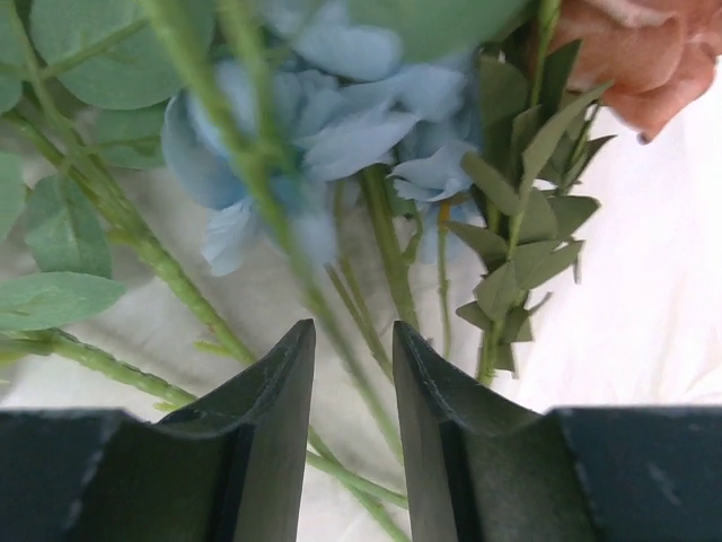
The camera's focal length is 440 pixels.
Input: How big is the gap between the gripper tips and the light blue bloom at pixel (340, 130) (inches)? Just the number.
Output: 2.8
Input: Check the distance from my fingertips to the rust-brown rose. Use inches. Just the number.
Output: 4.7
